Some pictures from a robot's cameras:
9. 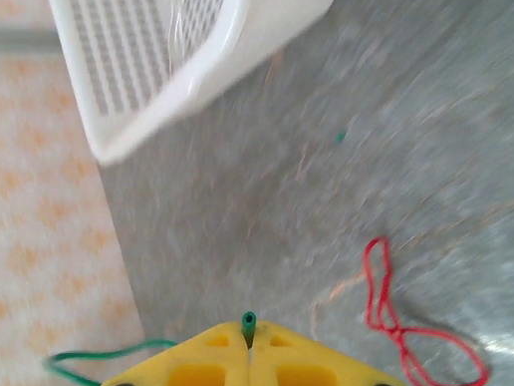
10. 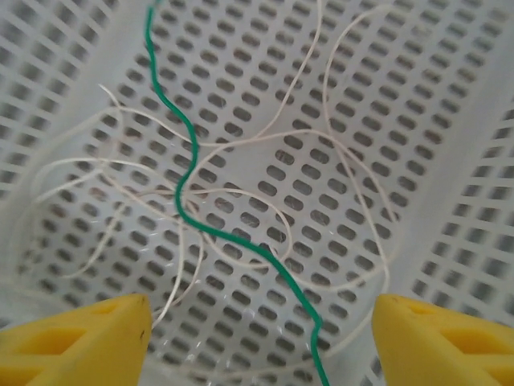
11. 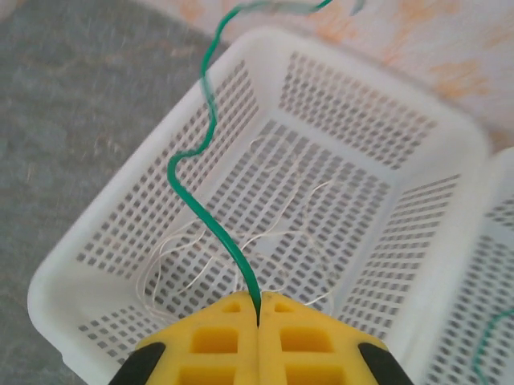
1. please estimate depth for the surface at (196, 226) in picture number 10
17cm from the camera.
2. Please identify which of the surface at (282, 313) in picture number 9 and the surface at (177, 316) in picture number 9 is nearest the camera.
Looks like the surface at (282, 313) in picture number 9.
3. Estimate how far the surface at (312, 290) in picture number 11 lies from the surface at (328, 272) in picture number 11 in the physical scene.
That's roughly 3cm.
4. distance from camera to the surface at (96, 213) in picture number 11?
That's 26cm.
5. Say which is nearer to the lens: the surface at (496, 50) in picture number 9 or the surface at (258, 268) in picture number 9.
Going with the surface at (496, 50) in picture number 9.
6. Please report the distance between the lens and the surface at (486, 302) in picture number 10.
11cm, roughly.
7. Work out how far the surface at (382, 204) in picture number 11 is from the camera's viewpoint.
36cm from the camera.
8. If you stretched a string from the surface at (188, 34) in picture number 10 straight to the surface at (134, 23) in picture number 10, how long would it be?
Roughly 3cm.
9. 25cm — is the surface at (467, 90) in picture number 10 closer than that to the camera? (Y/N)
Y
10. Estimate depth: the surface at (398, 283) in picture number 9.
About 24cm from the camera.
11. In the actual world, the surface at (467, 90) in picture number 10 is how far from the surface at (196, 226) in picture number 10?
They're about 16cm apart.
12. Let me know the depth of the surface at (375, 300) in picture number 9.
26cm, roughly.
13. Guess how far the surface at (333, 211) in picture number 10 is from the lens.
Somewhere near 16cm.
